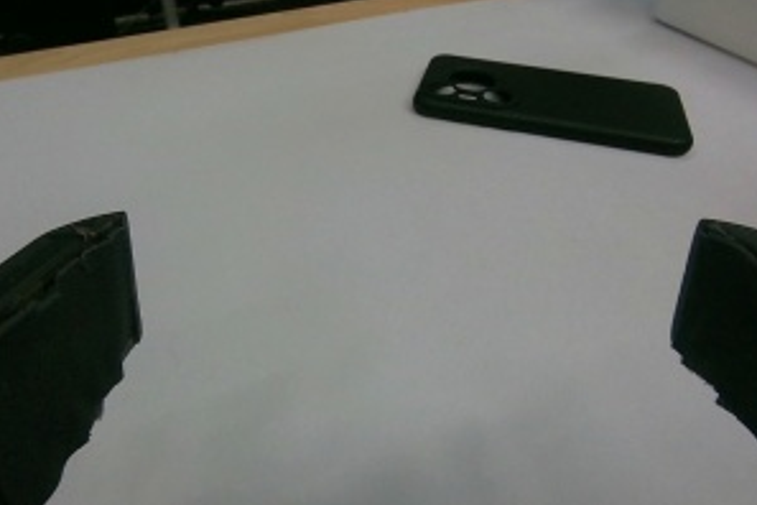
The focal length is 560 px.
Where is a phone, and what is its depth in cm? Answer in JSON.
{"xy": [607, 110], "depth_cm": 33.6}
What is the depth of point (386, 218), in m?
0.271
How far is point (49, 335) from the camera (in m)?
0.068
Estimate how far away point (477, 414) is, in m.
0.192
